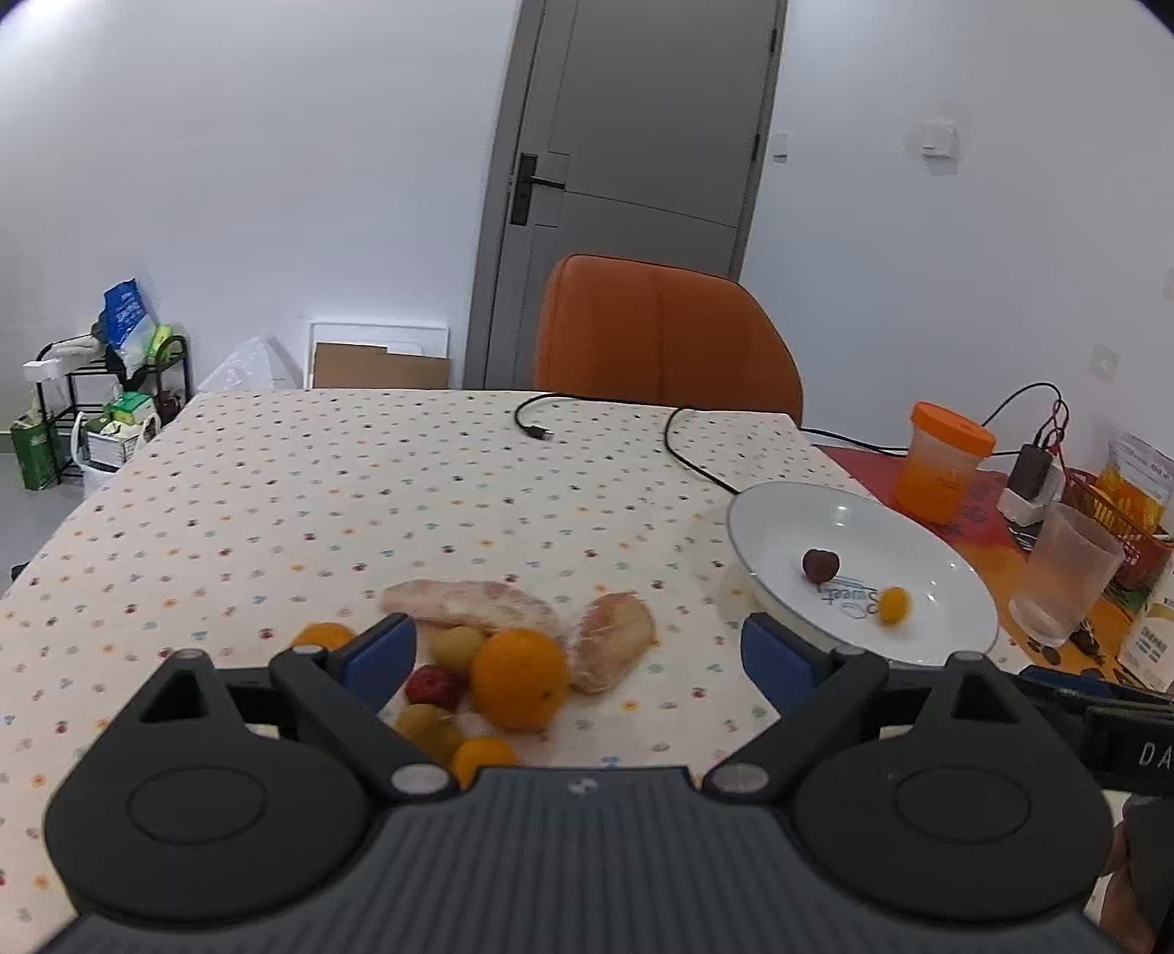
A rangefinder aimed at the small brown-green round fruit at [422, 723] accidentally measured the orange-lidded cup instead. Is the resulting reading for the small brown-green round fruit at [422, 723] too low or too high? too high
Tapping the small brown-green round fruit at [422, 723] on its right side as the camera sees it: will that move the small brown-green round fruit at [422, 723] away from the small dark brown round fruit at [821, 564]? yes
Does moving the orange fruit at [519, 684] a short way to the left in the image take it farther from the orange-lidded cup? yes
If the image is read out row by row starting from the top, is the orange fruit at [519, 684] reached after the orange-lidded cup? yes
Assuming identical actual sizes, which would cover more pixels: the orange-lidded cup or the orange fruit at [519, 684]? the orange fruit
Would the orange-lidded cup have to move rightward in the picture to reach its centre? no
